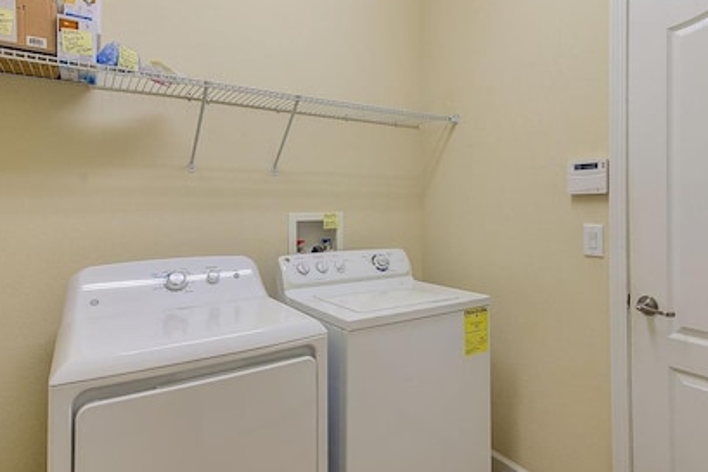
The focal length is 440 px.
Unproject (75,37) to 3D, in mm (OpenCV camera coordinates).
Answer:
(-828, -604, 1362)

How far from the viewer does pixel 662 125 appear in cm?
136

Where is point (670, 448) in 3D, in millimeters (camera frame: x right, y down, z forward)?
(1059, 703, 1427)

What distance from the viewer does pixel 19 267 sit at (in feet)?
5.29

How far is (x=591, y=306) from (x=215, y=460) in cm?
137

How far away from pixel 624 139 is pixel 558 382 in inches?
39.5

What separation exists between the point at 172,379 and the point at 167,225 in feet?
2.67

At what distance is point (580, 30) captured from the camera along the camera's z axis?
5.25 ft

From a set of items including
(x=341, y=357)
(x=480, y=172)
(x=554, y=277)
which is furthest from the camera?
(x=480, y=172)

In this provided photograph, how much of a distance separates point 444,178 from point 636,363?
1228 mm

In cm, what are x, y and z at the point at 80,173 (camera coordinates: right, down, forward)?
(-98, -23, 168)

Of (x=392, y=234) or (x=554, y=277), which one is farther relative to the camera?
(x=392, y=234)

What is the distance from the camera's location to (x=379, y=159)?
7.66ft

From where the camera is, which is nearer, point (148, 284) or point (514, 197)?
point (148, 284)

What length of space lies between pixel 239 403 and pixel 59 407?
0.40 metres

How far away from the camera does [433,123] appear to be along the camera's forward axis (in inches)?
93.3

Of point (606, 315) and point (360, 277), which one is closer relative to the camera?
point (606, 315)

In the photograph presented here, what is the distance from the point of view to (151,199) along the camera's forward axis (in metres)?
1.81

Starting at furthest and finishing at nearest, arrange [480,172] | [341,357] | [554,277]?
[480,172]
[554,277]
[341,357]

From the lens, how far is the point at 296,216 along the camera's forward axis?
2098 mm

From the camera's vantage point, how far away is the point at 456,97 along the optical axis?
2210mm

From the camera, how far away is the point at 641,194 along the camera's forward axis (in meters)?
1.44

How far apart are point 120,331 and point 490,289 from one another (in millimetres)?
1518
